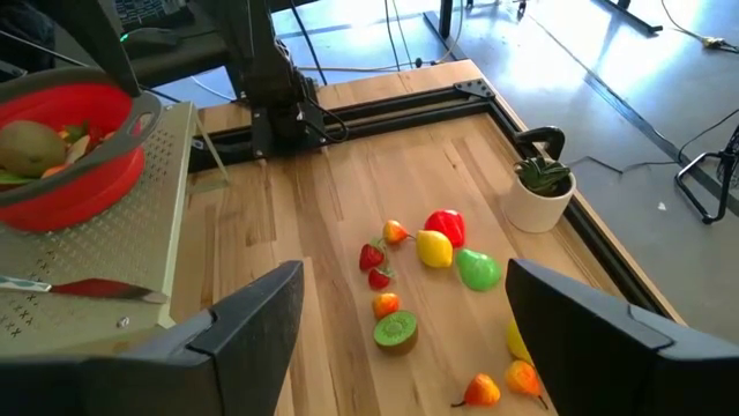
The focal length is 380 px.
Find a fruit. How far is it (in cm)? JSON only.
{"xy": [434, 247], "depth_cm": 47.1}
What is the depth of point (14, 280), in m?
0.323
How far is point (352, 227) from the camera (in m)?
0.539
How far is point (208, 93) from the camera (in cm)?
204.4
